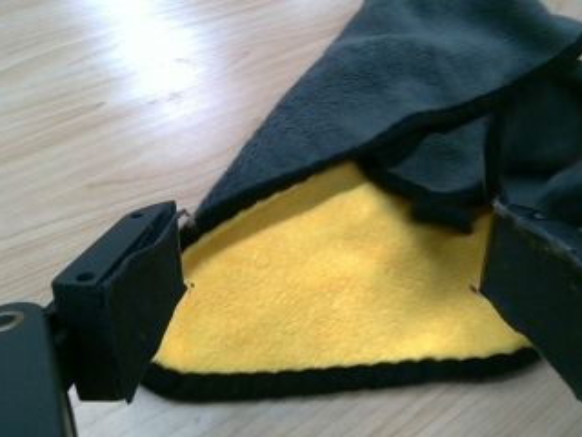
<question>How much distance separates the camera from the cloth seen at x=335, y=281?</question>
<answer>176mm</answer>
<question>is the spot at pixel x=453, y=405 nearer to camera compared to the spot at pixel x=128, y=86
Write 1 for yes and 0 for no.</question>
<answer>1</answer>
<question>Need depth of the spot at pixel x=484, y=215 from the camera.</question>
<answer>196mm</answer>
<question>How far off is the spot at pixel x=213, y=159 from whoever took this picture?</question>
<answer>214mm</answer>
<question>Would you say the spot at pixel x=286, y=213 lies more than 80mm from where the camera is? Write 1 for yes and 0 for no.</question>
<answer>1</answer>
